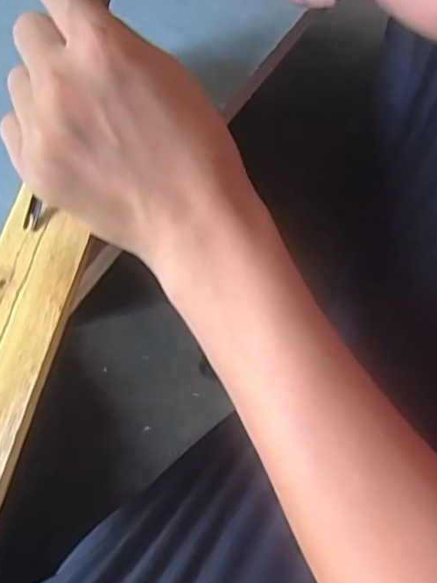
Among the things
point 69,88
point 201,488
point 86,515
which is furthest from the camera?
point 86,515

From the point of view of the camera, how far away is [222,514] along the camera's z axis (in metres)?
0.301

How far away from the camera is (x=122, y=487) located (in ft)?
1.472

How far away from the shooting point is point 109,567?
30.2 cm

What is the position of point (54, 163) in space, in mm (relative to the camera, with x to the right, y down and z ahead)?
(-67, -53, 229)

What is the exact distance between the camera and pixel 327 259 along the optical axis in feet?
1.069

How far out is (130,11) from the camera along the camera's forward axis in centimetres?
31.6

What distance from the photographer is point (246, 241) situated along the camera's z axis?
0.767ft

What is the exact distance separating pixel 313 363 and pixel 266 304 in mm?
29

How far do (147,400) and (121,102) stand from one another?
31.6cm

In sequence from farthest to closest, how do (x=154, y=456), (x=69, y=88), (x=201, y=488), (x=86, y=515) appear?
1. (x=154, y=456)
2. (x=86, y=515)
3. (x=201, y=488)
4. (x=69, y=88)

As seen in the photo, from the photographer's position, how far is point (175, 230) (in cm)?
24.0

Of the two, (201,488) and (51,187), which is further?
(201,488)

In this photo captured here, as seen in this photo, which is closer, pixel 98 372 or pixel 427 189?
pixel 427 189

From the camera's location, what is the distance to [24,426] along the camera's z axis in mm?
231

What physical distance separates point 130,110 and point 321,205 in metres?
0.142

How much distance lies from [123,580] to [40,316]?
146 millimetres

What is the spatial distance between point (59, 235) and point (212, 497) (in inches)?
6.28

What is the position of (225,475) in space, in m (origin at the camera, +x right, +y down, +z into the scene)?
(0.003, 0.099, 0.315)

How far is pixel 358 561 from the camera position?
208 mm

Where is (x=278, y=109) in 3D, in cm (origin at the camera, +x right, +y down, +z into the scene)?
(4.2, -12.9, 40.3)

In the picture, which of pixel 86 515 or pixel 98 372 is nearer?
pixel 86 515

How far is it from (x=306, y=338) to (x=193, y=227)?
0.211 ft
